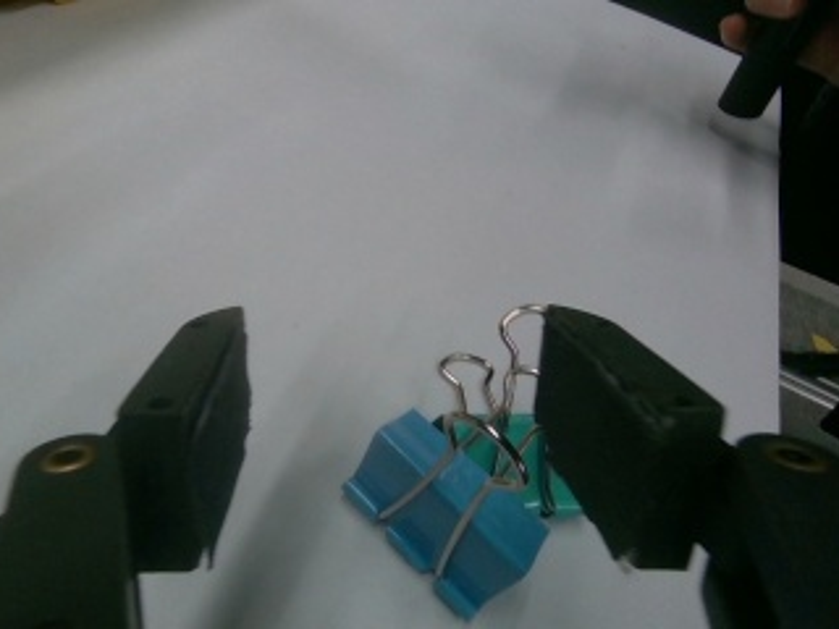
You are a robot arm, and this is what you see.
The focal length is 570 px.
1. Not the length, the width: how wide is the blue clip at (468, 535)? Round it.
~4 cm
